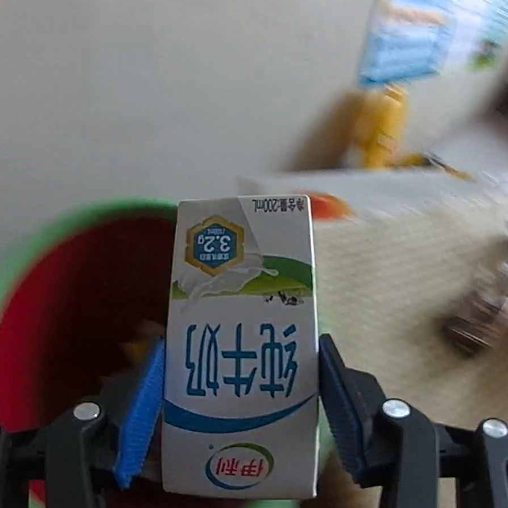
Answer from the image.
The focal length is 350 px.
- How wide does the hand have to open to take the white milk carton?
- 0.049 m.
